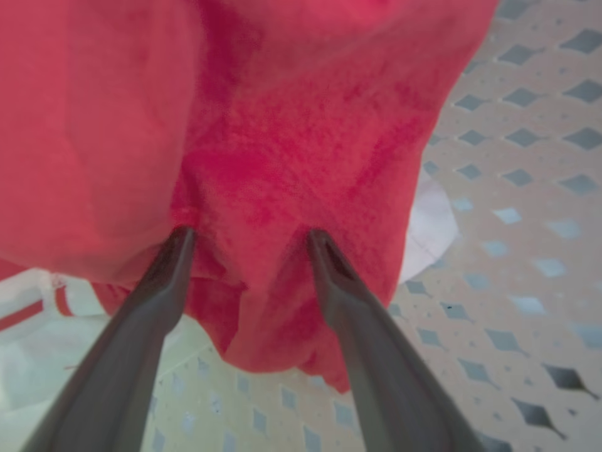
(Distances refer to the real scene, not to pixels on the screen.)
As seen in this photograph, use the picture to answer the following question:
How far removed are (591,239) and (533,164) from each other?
26 millimetres

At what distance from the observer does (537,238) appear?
0.327ft

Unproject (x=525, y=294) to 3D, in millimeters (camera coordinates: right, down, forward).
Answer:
(66, 20, 97)

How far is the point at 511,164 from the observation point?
0.10 m

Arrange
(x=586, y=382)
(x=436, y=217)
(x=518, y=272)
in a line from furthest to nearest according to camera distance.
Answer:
(x=436, y=217) > (x=518, y=272) > (x=586, y=382)

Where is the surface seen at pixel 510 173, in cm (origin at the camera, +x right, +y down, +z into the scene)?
(6.7, -1.7, 10.5)

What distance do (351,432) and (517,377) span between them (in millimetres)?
49

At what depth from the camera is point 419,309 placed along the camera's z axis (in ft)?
0.37

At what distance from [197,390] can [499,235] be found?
12.4 cm

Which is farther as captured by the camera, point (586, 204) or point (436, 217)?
point (436, 217)

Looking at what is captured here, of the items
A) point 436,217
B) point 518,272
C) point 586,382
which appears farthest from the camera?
point 436,217

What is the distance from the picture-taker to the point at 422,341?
0.347ft

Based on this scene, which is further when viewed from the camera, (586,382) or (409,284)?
(409,284)

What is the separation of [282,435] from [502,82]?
0.13m

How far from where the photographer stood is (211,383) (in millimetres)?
120

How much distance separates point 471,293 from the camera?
107 mm

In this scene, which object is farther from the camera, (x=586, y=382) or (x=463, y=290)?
(x=463, y=290)

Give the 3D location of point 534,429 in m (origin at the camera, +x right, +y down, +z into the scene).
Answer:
(0.056, 0.049, 0.079)

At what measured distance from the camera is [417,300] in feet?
0.38

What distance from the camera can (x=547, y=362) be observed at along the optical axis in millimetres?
86

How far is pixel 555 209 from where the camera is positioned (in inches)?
3.80
